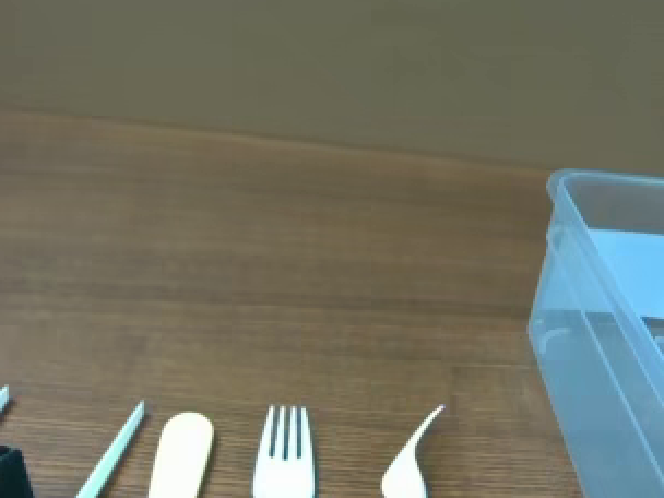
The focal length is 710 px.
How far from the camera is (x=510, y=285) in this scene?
0.461 meters

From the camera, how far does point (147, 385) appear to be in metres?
0.353

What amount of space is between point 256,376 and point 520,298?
0.602 ft

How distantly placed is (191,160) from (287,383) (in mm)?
263

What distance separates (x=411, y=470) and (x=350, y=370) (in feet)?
0.239

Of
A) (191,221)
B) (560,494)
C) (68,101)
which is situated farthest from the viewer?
(68,101)

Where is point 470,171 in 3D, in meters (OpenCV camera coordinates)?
(0.120, -0.067, 0.608)

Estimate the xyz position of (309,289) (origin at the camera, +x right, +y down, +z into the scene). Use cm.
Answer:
(-1.3, 2.4, 43.6)

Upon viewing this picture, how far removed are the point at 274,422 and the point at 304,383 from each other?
3.4cm

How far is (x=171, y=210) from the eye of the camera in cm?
50.0

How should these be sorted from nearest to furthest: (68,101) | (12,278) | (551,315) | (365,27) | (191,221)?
(551,315) < (12,278) < (191,221) < (365,27) < (68,101)

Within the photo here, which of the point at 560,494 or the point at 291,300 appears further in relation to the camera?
the point at 291,300

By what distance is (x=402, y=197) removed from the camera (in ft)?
1.815

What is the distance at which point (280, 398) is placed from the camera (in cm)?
35.3

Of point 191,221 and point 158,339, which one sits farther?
point 191,221

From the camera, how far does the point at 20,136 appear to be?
0.571 m

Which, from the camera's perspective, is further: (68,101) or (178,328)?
(68,101)

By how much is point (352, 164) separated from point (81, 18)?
247 millimetres

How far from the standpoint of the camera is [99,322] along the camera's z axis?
390mm

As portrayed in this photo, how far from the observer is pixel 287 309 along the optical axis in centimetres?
41.6

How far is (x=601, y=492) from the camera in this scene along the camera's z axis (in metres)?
0.300

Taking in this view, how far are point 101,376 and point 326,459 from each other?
0.119 metres

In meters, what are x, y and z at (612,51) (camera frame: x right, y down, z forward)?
(0.234, -0.165, 0.573)
